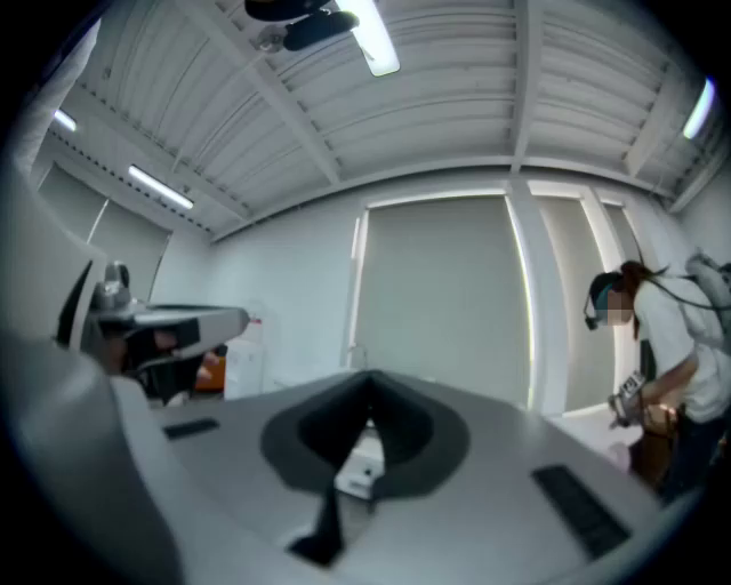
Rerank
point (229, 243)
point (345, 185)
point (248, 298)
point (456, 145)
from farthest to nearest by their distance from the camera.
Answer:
point (229, 243)
point (248, 298)
point (345, 185)
point (456, 145)

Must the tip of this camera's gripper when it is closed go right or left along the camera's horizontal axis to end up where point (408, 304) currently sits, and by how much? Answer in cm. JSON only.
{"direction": "right", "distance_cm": 34.8}

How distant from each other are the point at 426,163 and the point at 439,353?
172.1 centimetres

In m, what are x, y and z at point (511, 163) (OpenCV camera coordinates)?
(1.350, -1.197, 1.140)

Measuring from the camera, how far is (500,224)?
1318 mm

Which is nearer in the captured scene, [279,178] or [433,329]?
[433,329]

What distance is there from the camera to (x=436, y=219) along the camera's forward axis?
5.197ft

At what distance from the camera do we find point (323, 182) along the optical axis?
75.82 inches

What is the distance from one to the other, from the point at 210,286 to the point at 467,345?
4.73m

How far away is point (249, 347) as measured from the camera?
155.5 cm

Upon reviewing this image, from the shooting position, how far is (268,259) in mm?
2243

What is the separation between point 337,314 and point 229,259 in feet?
9.94

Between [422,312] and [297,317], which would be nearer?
[422,312]

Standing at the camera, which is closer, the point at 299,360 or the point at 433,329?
the point at 433,329

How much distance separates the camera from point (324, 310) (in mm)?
1615

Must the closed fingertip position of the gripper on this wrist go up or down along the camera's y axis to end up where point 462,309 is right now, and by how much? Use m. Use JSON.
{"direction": "down", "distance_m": 0.105}

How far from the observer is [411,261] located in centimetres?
157.5

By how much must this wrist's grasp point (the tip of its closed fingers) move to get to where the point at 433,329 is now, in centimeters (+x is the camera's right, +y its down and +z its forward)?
(53.1, 27.5, 123.6)

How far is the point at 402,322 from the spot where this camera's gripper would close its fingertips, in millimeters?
1402

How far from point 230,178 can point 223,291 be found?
6.568ft

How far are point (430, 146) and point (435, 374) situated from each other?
2.08m

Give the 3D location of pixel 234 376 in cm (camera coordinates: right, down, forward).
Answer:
(-145.6, 94.2, 147.1)

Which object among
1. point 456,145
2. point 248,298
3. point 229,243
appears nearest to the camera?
point 456,145

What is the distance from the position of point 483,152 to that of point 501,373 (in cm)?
192.0

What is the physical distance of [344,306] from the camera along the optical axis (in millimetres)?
1541

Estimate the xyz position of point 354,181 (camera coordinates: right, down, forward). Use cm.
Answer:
(-16.1, -119.6, 171.6)

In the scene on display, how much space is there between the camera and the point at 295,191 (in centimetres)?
207.5
